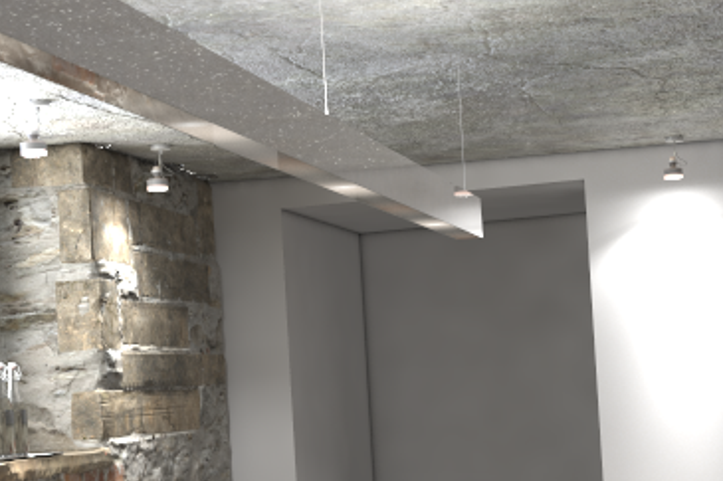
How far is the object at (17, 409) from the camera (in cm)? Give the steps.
Edge pixels: (16, 363), (19, 456)
Actual span ≈ 29.7 cm
Apparent span = √((19 − 16)² + (456 − 363)²) = 93 px
Focal length ≈ 1760 px
Depth = focal length × actual span ÷ apparent span = 1760 × 29.7 ÷ 93 = 562.1 cm
